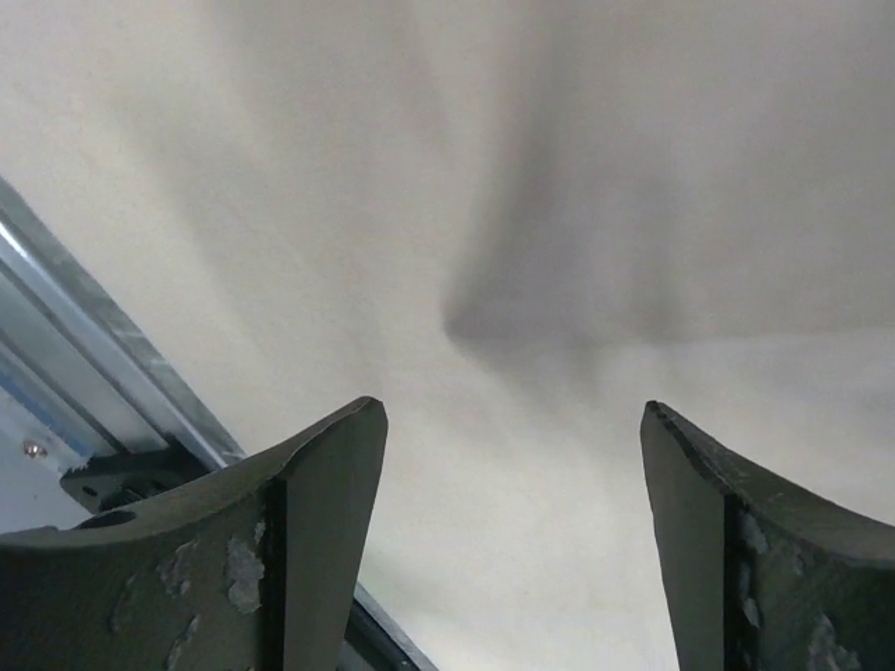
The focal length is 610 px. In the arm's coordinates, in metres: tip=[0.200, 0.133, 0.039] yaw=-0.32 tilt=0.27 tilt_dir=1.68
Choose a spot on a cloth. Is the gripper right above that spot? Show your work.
Cloth: at (518, 215)
Where the gripper would land: (526, 337)
Gap right in the image ≈ -0.002 m
Gap up in the image ≈ 0.038 m
Image right, in the arm's axes = (cos(yaw), sin(yaw)) = (cos(-0.32), sin(-0.32)) = (0.949, -0.315)
Image up, in the arm's axes = (-sin(yaw), cos(yaw)) = (0.315, 0.949)
Move = gap right × image right + gap up × image up = -0.002 × (0.949, -0.315) + 0.038 × (0.315, 0.949) = (0.010, 0.037) m
Goal = tip + move = (0.200, 0.133) + (0.010, 0.037) = (0.210, 0.170) m
Length of the move = √(0.010² + 0.037²) = 0.038 m
Lined up (within 0.02 m)? 0.038 ≥ 0.02, so no
